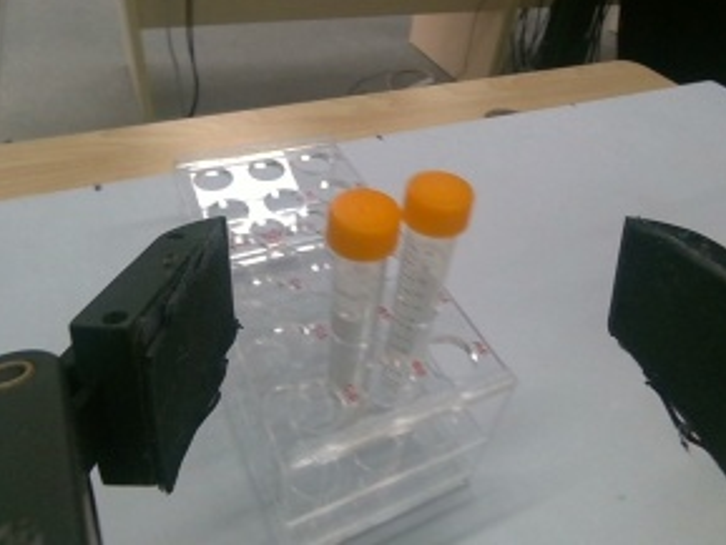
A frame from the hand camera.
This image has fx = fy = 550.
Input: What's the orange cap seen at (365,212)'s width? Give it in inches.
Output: About 0.8 in, judging by the image.
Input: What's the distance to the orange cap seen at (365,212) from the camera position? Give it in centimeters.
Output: 15.1 cm.
